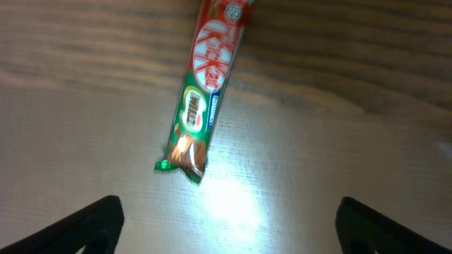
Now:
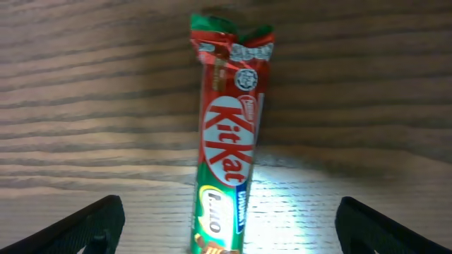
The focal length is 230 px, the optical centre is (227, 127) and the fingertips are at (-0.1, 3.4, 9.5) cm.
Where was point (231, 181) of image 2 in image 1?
[209, 86]
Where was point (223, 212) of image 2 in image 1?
[199, 109]
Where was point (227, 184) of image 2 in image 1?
[206, 88]
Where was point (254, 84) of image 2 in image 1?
[239, 15]
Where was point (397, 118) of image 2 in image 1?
[333, 68]
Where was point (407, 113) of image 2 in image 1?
[340, 65]
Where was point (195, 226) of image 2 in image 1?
[176, 118]
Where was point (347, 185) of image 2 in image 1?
[291, 113]
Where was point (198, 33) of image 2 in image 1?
out of view
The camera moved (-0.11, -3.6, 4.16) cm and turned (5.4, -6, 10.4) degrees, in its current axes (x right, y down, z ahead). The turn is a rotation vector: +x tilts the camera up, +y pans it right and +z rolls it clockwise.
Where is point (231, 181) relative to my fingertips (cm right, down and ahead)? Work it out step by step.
Match in image 1: (209, 86)
Lens distortion: small
Without the rotation = (209, 86) rotated by (-5.4, 6, -10.4) degrees = (228, 110)
Parallax in y = 110 − 181 = -71 px
Pixels from centre = 110 − 127 = -17 px
Depth = (focal length × move down − pixels from centre × move ahead) / parallax = (230 × (-3.6) − (-17) × 4.16) / (-71) = (-828 − (-70.72)) / (-71) = -757.28 / (-71) = 10.7 cm
Right of the camera = (x − centre x) × depth / focal length = (231 − 227) × 10.7 / 230 = 0.2 cm
Down from the camera = (y − centre y) × depth / focal length = (181 − 127) × 10.7 / 230 = 2.5 cm
Offset = (right, down, depth) − fingertips = (0.2, 2.5, 10.7) − (-0.1, 3.4, 9.5) = (0.3, -0.9, 1.2) cm
Between the fingers? maybe
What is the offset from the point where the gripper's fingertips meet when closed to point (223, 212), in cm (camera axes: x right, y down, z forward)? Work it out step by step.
Match in image 1: (199, 109)
Lens distortion: small
Without the rotation = (199, 109) rotated by (-5.4, 6, -10.4) degrees = (222, 134)
Parallax in y = 134 − 212 = -78 px
Pixels from centre = 134 − 127 = 7 px
Depth = (focal length × move down − pixels from centre × move ahead) / parallax = (230 × (-3.6) − 7 × 4.16) / (-78) = (-828 − 29.12) / (-78) = -857.12 / (-78) = 11.0 cm
Right of the camera = (x − centre x) × depth / focal length = (223 − 227) × 11.0 / 230 = -0.2 cm
Down from the camera = (y − centre y) × depth / focal length = (212 − 127) × 11.0 / 230 = 4.1 cm
Offset = (right, down, depth) − fingertips = (-0.2, 4.1, 11.0) − (-0.1, 3.4, 9.5) = (-0.1, 0.7, 1.5) cm
Between the fingers? maybe
